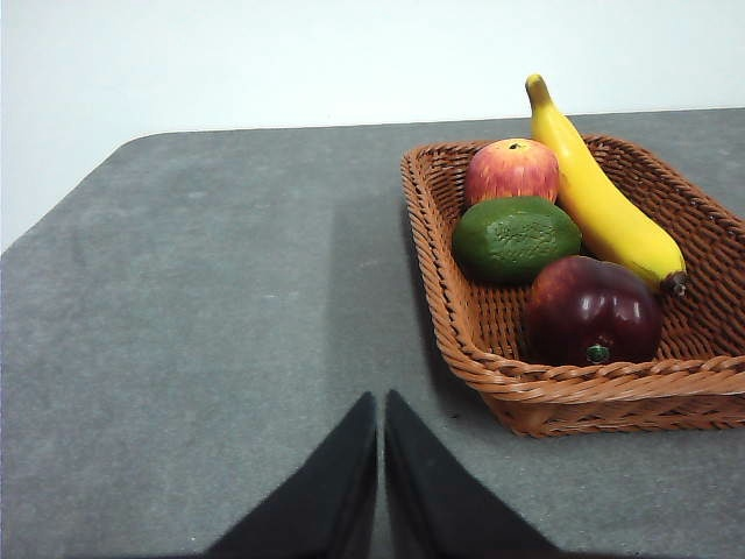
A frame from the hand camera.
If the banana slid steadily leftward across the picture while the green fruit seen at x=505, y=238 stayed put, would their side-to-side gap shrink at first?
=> yes
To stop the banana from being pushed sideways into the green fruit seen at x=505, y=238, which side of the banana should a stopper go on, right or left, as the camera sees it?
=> left
